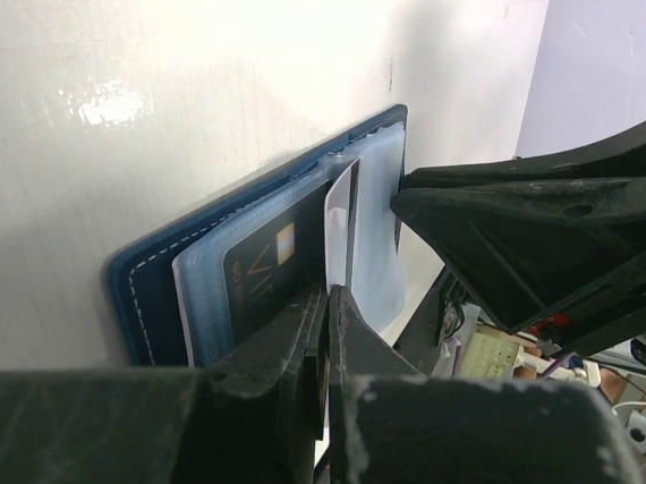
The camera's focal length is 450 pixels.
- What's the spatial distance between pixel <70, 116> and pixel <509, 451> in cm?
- around 8.0 centimeters
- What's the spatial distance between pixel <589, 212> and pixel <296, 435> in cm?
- around 13.7 centimeters
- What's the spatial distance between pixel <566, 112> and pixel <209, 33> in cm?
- around 69.6 centimeters
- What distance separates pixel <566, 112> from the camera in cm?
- around 65.0 centimeters
